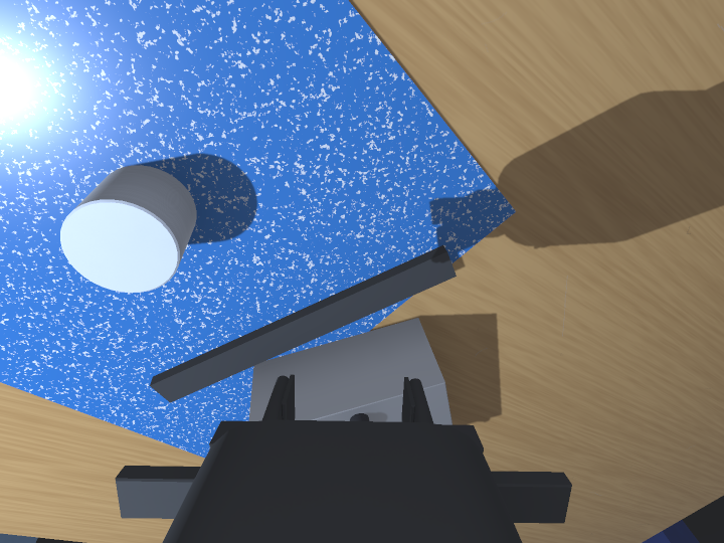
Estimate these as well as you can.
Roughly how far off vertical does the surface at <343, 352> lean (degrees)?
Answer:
0°
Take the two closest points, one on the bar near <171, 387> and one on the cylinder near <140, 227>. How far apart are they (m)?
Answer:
0.08 metres
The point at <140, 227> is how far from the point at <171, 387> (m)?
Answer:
0.16 metres
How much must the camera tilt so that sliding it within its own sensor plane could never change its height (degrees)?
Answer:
35°
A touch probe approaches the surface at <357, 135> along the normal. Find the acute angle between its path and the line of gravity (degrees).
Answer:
0°
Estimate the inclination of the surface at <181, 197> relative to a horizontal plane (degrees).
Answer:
90°
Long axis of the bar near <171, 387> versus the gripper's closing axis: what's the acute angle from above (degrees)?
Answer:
26°
